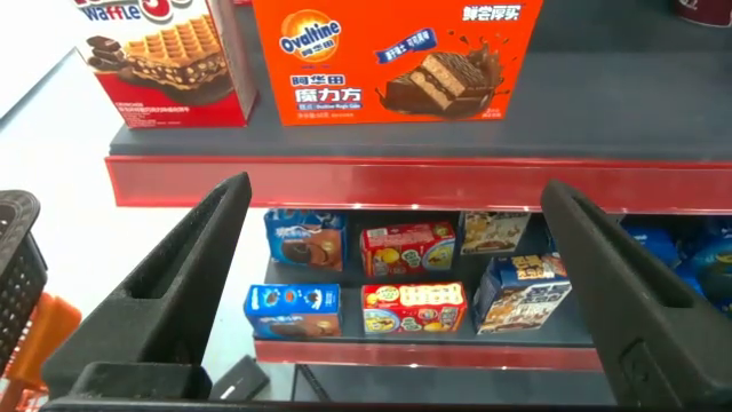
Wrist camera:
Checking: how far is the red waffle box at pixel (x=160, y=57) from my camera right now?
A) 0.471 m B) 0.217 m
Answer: B
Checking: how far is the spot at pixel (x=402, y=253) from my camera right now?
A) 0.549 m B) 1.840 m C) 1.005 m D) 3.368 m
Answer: A
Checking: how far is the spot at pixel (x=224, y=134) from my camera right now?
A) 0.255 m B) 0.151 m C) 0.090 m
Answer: A
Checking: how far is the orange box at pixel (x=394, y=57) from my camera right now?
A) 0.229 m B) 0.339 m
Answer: A
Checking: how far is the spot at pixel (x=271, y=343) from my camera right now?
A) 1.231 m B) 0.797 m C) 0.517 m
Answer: C
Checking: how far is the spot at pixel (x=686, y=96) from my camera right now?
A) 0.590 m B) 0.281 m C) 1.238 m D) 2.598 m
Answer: B
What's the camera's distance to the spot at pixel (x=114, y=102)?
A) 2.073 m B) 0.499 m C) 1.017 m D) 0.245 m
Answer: D
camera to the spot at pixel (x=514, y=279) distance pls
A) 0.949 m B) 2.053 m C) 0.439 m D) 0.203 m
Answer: C
